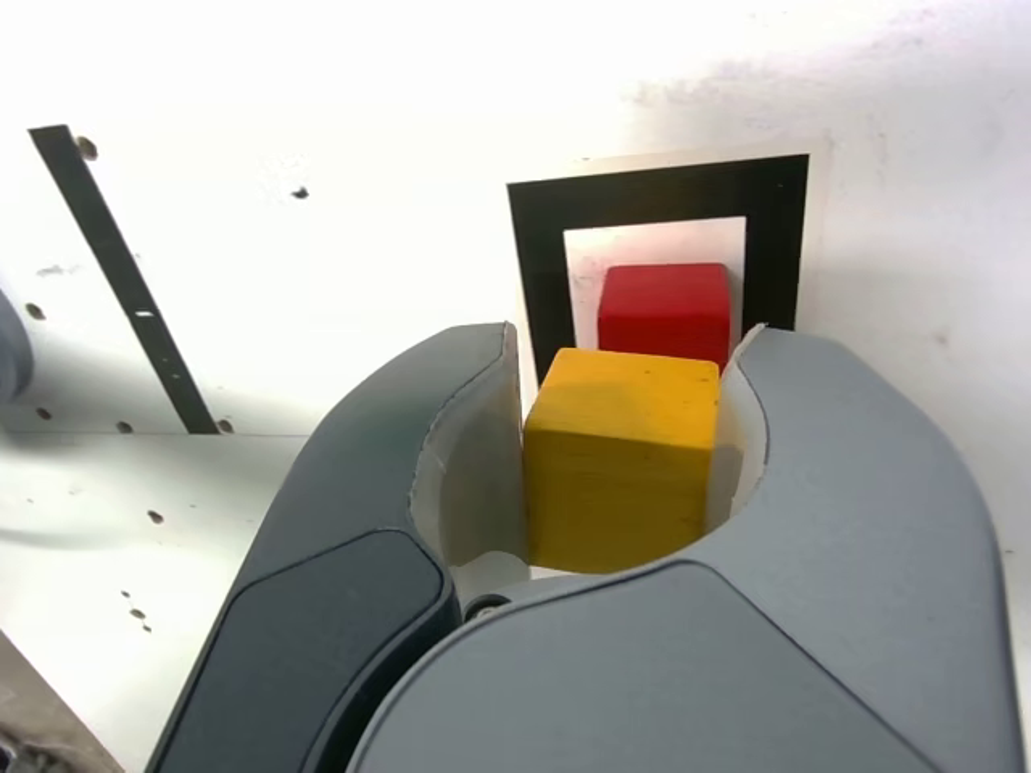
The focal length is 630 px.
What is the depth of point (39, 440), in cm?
35.4
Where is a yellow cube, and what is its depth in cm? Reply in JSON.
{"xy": [600, 462], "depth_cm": 12.0}
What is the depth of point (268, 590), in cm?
7.0
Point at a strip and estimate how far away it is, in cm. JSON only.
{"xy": [55, 144], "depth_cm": 24.8}
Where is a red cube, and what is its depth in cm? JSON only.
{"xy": [661, 310], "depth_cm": 19.2}
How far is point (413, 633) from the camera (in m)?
0.064
